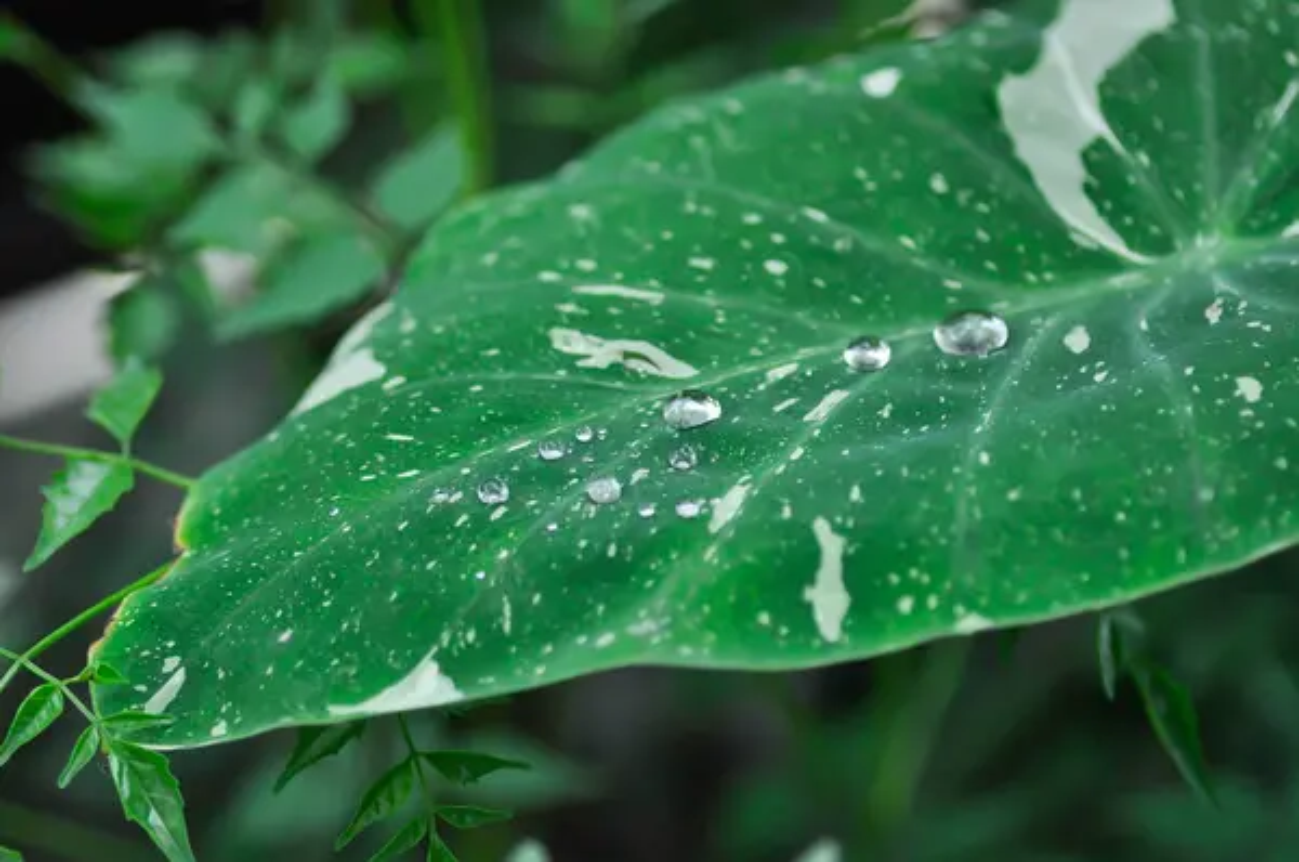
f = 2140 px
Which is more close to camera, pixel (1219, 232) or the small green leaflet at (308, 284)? Pixel (1219, 232).
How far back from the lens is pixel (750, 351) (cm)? Approximately 20.3 cm.
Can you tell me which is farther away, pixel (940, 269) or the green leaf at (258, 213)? The green leaf at (258, 213).
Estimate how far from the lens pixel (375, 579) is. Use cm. Approximately 18.3 cm.
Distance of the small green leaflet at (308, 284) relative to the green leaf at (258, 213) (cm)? Approximately 1.9 cm.
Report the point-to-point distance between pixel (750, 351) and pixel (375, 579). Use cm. Approximately 4.3 cm.
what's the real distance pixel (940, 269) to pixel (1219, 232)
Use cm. Approximately 2.9 cm.
